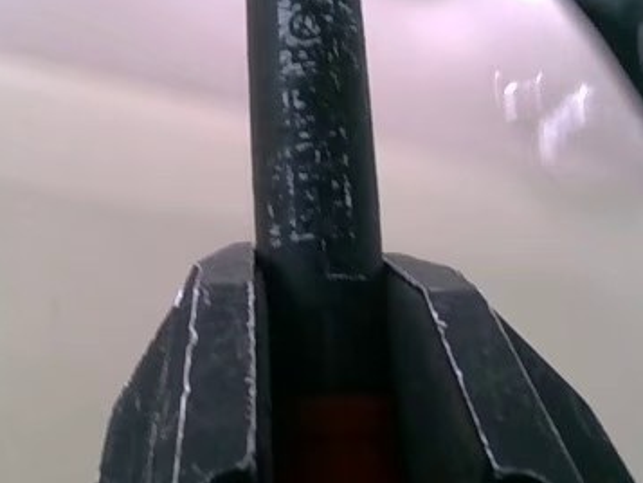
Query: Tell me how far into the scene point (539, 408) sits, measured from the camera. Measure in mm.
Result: Maybe 68 mm.
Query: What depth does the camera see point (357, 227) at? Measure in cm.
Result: 9.0 cm, roughly.
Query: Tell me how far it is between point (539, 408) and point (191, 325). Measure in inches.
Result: ~1.4 in
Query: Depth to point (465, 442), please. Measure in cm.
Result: I'd estimate 6.6 cm.
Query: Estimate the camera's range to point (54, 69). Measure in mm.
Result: 217 mm or so.
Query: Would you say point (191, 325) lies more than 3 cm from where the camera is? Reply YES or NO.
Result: YES
